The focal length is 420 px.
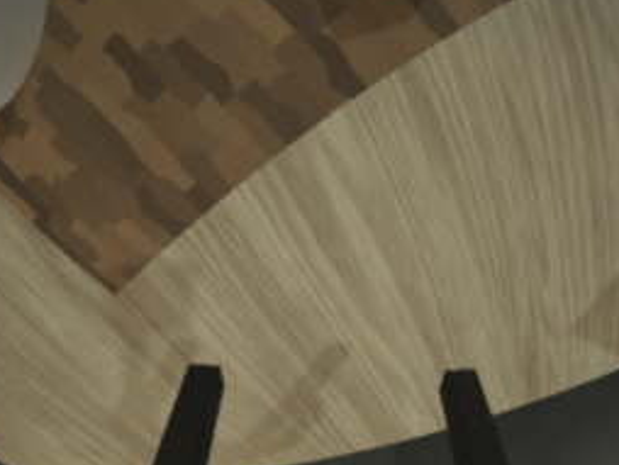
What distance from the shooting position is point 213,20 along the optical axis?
5.34 inches

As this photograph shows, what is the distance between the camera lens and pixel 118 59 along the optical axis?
0.467 ft

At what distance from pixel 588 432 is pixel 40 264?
2136mm

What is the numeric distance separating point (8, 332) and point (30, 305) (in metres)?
0.04

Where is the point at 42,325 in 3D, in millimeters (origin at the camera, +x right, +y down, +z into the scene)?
(-170, 52, 221)

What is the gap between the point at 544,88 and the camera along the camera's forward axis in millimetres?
140

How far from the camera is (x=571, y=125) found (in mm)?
145

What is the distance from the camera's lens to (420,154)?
0.522 ft

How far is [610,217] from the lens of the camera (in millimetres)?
165

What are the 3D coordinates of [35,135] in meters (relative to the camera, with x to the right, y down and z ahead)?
(-0.123, -0.049, 0.158)

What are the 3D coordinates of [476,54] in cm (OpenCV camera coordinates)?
(6.0, -6.8, 13.7)

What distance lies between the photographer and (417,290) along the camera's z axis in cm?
19.4

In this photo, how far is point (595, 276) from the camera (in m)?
0.18

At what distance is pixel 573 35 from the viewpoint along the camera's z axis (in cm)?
12.7
